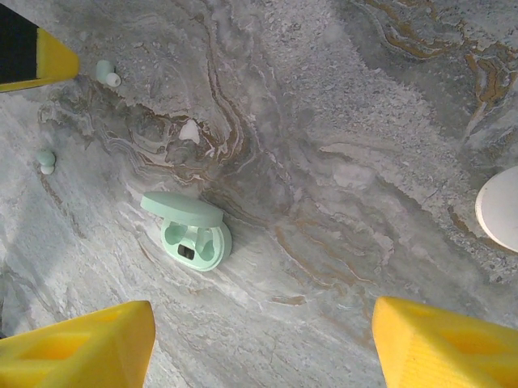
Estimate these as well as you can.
<question>Which side edge, left or right, would the lid at pixel <173, 206> leave the frame through if it took the shortest horizontal path out? Return JSON.</question>
<answer>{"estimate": "left"}</answer>
<question>If the gripper and the lid at pixel <173, 206> were listed in the camera's left-to-right order, would the lid at pixel <173, 206> come last? Return JSON.</question>
<answer>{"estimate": "no"}</answer>
